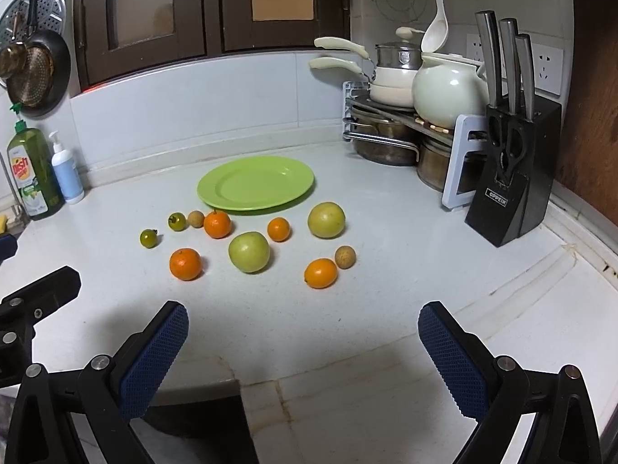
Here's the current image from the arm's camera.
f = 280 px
From this photo, how wide is the yellow-green round fruit located at (326, 221), in cm?
5.1

Depth of the dish soap bottle located at (66, 166) from the viewer, in cm?
47.4

For this image, determine the depth of the green plate located at (263, 182). Measure in cm.
53.7

